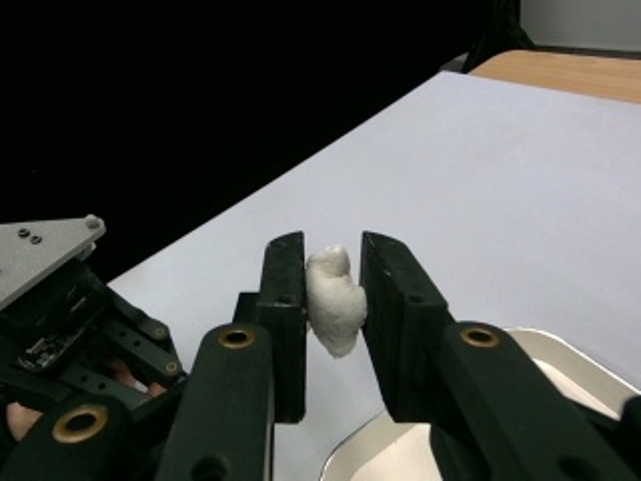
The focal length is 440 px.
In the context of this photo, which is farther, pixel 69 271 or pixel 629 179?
pixel 629 179

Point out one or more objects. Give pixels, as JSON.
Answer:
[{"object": "loose white marshmallow", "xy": [333, 299]}]

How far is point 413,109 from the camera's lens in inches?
20.33

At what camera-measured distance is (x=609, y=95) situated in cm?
42.3

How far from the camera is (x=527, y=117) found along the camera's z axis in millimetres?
418

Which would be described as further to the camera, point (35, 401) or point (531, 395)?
point (35, 401)

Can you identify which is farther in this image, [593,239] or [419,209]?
[419,209]

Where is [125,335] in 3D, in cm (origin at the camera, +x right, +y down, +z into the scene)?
(-10.4, 5.1, 22.6)

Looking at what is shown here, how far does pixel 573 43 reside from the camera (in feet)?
3.534

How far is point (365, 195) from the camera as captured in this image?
0.425 m

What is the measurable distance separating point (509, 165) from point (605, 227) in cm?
10.3

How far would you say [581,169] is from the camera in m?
0.340

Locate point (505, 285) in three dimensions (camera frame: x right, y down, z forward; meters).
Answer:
(0.119, 0.029, 0.288)

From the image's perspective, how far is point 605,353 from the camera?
23.4cm

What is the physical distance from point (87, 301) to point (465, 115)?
15.80 inches

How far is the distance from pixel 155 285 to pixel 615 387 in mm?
392

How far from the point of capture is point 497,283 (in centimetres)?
29.2

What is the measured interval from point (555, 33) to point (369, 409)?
1177mm
